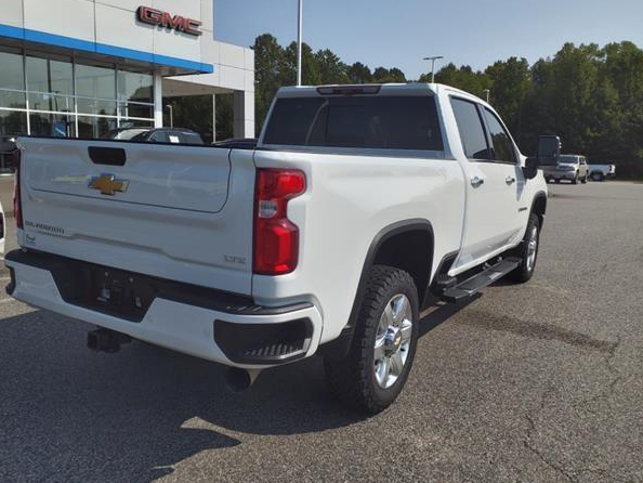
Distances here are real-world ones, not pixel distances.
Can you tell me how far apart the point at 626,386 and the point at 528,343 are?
0.90 metres

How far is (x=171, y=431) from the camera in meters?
3.19

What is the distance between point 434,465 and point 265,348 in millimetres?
1074

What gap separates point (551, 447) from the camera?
10.1 feet

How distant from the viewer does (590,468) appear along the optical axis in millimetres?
2896

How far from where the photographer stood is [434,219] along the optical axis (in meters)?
3.68

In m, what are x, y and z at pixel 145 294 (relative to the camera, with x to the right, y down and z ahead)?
(-0.89, 0.27, 2.95)

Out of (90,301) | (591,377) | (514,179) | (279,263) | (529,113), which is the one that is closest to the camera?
(279,263)

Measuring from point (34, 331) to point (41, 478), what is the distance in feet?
7.45

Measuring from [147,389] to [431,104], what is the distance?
9.32 ft

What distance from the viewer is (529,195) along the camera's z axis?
6170 millimetres

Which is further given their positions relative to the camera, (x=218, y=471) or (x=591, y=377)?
(x=591, y=377)

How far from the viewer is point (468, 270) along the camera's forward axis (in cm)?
469

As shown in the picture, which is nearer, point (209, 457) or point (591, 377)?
point (209, 457)

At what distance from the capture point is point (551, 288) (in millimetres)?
6678

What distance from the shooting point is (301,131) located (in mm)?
4884

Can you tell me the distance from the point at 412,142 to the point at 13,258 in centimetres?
286

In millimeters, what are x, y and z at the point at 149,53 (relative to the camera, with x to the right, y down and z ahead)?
(-6363, -6964, 21436)

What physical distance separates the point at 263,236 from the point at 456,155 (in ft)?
7.27

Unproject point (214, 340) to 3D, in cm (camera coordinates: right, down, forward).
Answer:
(-47, 43, 255)

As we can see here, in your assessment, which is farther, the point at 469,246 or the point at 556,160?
the point at 556,160

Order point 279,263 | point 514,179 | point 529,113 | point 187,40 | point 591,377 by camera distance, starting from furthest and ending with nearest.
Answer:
point 529,113
point 187,40
point 514,179
point 591,377
point 279,263

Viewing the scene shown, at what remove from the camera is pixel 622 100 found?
205ft
